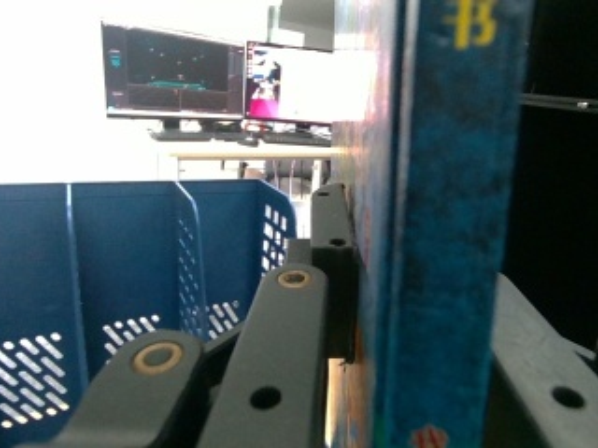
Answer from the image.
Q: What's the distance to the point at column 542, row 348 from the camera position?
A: roughly 5.8 cm
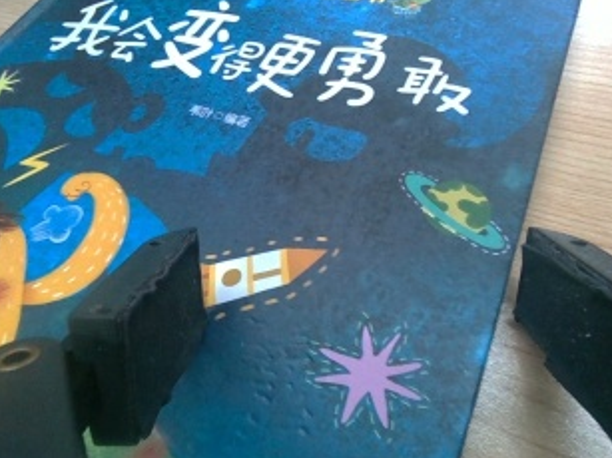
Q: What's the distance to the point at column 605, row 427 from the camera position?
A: roughly 6.5 cm
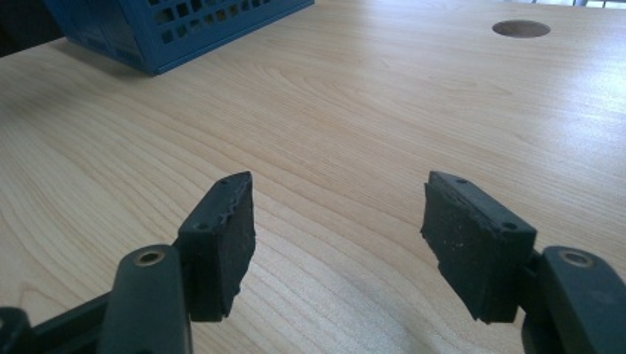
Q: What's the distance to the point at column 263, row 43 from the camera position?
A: roughly 36.1 cm
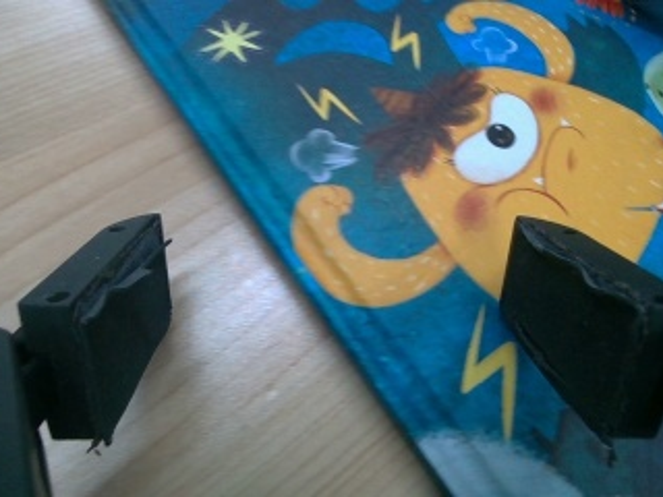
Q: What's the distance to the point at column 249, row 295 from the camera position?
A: roughly 11.0 cm
